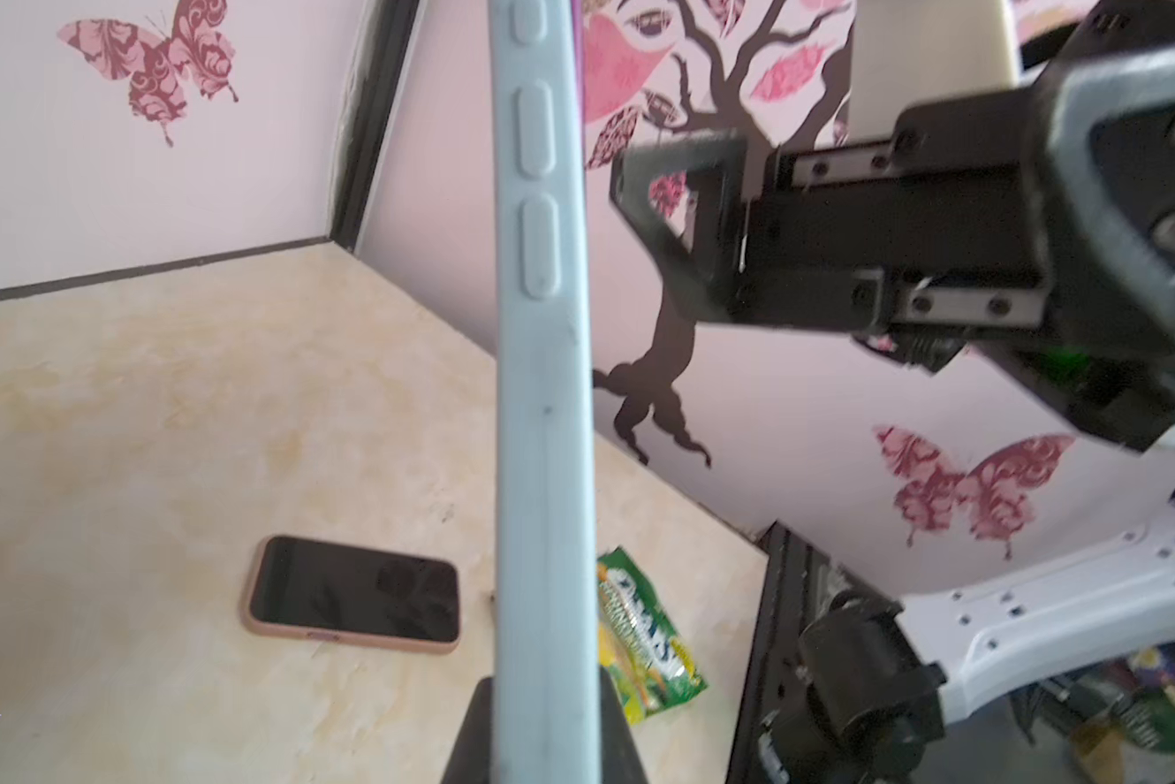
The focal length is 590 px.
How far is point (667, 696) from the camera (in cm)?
45.9
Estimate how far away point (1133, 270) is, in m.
0.121
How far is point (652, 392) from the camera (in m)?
0.783
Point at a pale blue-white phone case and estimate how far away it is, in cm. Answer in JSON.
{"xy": [543, 418], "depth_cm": 6.3}
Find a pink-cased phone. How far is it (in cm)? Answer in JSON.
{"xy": [357, 597], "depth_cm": 42.8}
